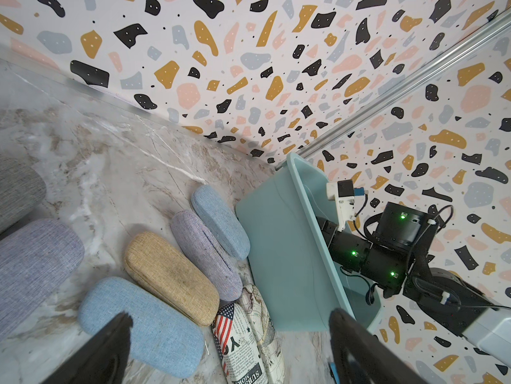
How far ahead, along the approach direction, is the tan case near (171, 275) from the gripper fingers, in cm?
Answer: 15.1
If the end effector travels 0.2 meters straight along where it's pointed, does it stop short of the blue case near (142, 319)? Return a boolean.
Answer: false
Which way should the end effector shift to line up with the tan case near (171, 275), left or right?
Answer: left
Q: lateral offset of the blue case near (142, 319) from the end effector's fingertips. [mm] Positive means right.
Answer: -98
